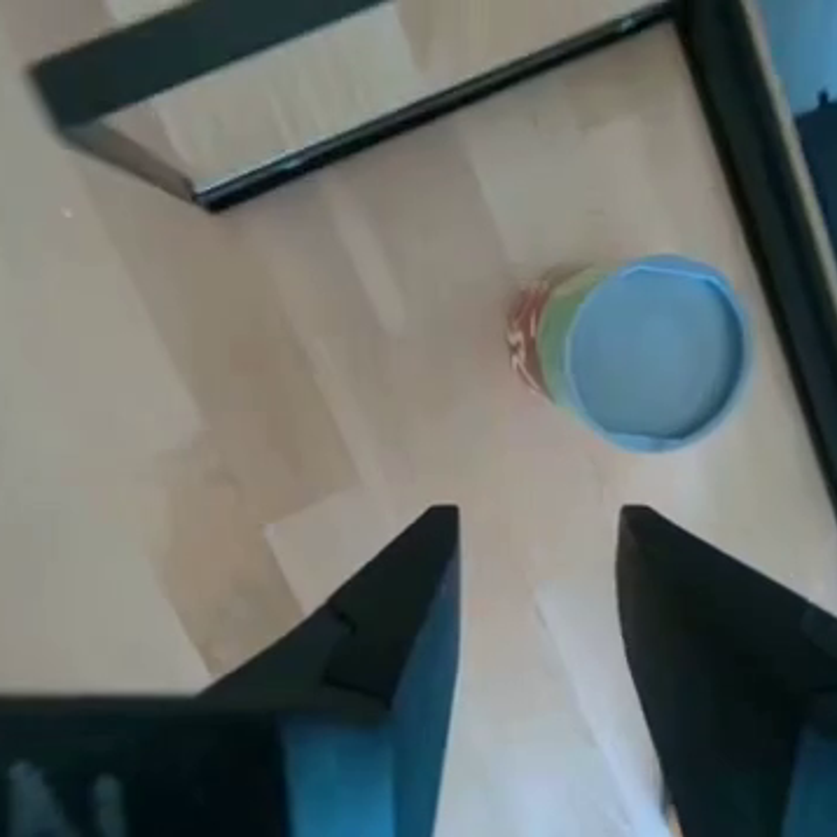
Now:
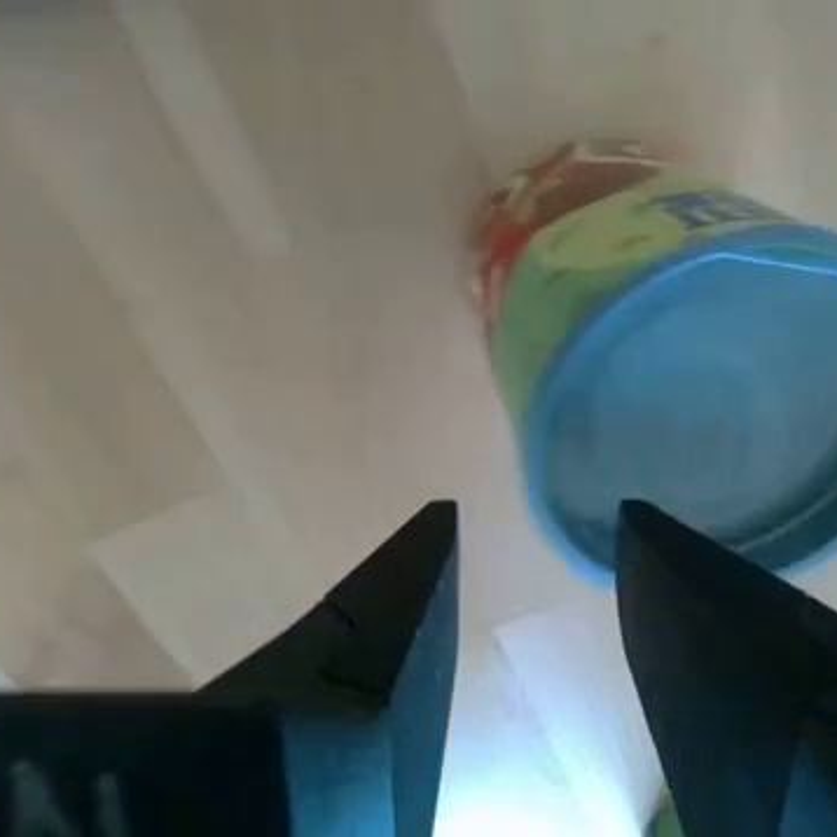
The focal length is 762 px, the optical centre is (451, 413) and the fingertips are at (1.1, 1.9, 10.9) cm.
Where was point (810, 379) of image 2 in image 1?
[694, 338]
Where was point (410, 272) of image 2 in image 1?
[475, 334]
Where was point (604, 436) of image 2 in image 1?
[589, 395]
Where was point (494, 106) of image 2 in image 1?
[517, 242]
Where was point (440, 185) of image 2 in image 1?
[489, 285]
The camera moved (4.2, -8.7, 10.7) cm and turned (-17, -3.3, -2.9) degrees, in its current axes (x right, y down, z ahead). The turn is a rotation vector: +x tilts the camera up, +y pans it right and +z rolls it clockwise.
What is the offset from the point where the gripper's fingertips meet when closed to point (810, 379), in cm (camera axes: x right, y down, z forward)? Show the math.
Match in image 1: (694, 338)
Lens distortion: small
With the camera's turn undone = (694, 338) rotated by (17, 3.3, 2.9) degrees = (774, 107)
Disparity in y = 107 - 379 = -272 px
Pixels from centre = 107 - 413 = -306 px
Depth = (focal length * move down - pixels from centre * move ahead) / disparity = (762 * (-8.7) - (-306) * 10.7) / (-272) = (-6629.4 - (-3274.2)) / (-272) = -3355.2 / (-272) = 12.3 cm
Right of the camera = (x - centre x) * depth / focal length = (810 - 451) * 12.3 / 762 = 5.8 cm
Down from the camera = (y - centre y) * depth / focal length = (379 - 413) * 12.3 / 762 = -0.5 cm
Offset = (right, down, depth) - fingertips = (5.8, -0.5, 12.3) - (1.1, 1.9, 10.9) = (4.7, -2.4, 1.4) cm
Between the fingers? no
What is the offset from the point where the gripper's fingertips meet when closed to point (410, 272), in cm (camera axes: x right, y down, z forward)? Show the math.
Match in image 1: (475, 334)
Lens distortion: small
With the camera's turn undone = (475, 334) rotated by (17, 3.3, 2.9) degrees = (533, 93)
Disparity in y = 93 - 272 = -179 px
Pixels from centre = 93 - 413 = -320 px
Depth = (focal length * move down - pixels from centre * move ahead) / disparity = (762 * (-8.7) - (-320) * 10.7) / (-179) = (-6629.4 - (-3424)) / (-179) = -3205.4 / (-179) = 17.9 cm
Right of the camera = (x - centre x) * depth / focal length = (410 - 451) * 17.9 / 762 = -1.0 cm
Down from the camera = (y - centre y) * depth / focal length = (272 - 413) * 17.9 / 762 = -3.3 cm
Offset = (right, down, depth) - fingertips = (-1.0, -3.3, 17.9) - (1.1, 1.9, 10.9) = (-2.1, -5.2, 7.0) cm
Between the fingers? no
